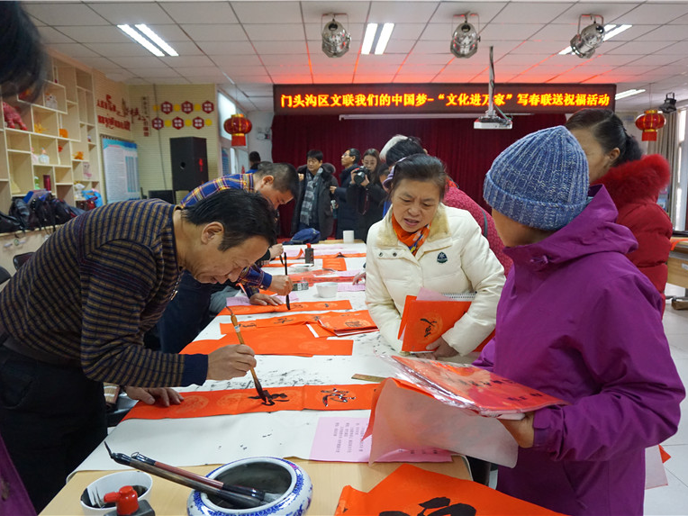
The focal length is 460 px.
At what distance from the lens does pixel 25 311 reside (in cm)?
111

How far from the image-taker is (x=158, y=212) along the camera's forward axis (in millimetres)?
1094

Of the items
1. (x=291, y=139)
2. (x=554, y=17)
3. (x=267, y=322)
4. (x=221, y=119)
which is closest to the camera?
(x=267, y=322)

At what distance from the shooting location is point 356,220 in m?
5.46

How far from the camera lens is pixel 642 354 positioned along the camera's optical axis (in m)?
0.73

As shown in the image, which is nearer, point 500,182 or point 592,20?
point 500,182

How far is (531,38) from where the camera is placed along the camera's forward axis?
506 centimetres

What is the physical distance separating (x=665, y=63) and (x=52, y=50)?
7600mm

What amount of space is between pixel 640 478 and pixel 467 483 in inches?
13.9

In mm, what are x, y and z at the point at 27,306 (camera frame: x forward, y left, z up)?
(1101, 744, -114)

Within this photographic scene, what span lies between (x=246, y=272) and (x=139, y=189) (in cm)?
627

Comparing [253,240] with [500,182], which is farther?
[253,240]

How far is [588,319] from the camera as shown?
0.79 m

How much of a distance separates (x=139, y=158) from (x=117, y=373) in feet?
23.5

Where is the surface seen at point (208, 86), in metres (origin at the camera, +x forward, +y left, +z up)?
(7.17, 2.10, 2.67)

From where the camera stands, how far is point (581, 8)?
421 cm

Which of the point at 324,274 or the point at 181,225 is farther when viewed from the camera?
the point at 324,274

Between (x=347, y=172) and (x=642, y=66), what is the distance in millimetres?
4409

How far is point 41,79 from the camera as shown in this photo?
0.63m

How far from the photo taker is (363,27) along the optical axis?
4703 mm

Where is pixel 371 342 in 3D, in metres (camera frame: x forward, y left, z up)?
(1.62, -0.10, -0.30)

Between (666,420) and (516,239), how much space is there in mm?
393

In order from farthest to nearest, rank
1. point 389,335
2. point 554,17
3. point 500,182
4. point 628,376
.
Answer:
point 554,17
point 389,335
point 500,182
point 628,376
